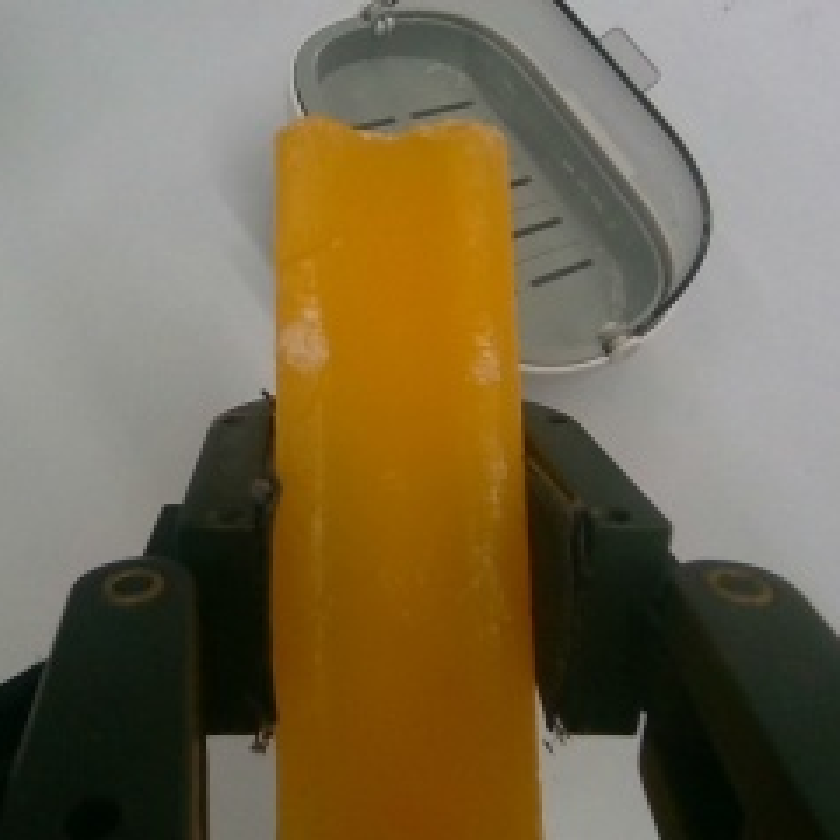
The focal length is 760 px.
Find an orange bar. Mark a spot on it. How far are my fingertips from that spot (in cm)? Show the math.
Where the fingertips would meet: pixel (384, 463), depth ~ 11.2 cm
Orange bar: pixel (407, 509), depth ~ 8.5 cm
Forward = object depth - fingertip depth = 8.5 - 11.2 = -2.7 cm
Right of the fingertips ~ 0.0 cm
Down from the fingertips ~ 0.4 cm
Distance = sqrt(forward**2 + right**2 + down**2) = sqrt((-2.7)**2 + 0.0**2 + 0.4**2) = 2.7 cm
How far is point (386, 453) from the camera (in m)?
0.086
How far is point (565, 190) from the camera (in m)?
0.227
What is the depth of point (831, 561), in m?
0.221
